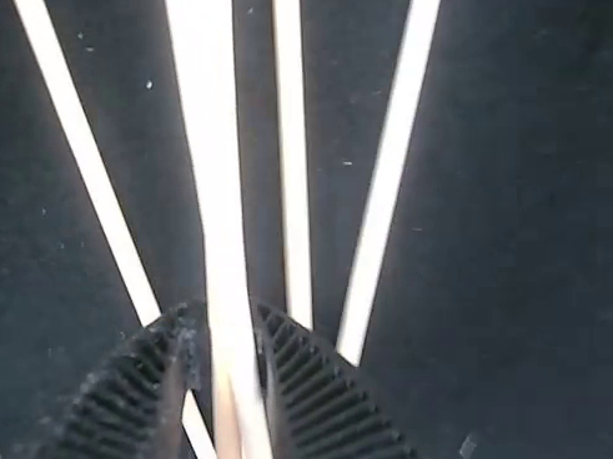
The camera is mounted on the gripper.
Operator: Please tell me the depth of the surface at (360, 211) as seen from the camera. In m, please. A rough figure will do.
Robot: About 0.16 m.
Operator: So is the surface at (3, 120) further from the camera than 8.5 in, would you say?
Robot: No.
